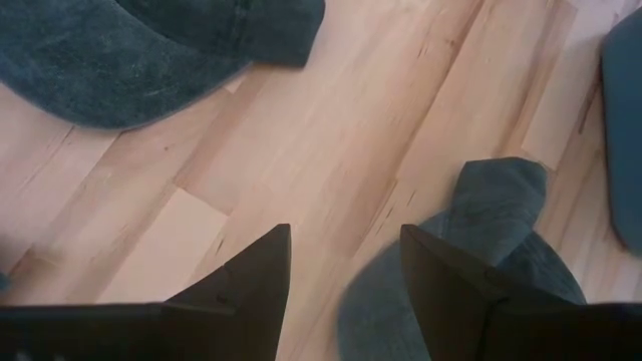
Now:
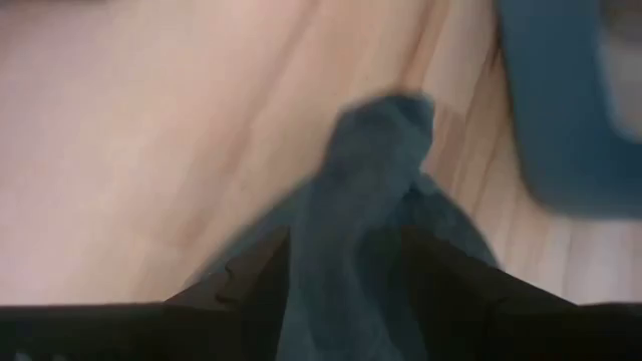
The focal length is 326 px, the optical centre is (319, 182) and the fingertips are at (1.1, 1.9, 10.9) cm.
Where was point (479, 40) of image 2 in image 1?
[572, 105]
